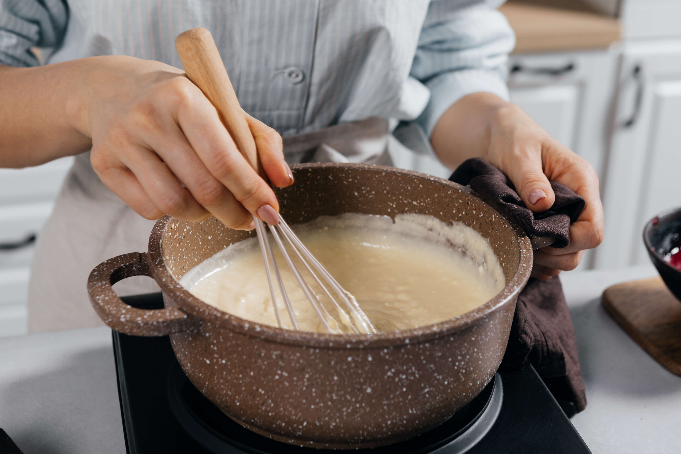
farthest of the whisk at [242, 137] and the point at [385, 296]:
The point at [385, 296].
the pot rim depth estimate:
19 inches.
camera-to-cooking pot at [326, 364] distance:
20 inches.
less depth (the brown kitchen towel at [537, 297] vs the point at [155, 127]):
The point at [155, 127].
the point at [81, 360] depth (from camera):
27 inches.
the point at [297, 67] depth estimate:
33 inches.
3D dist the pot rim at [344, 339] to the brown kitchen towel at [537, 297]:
10 inches.
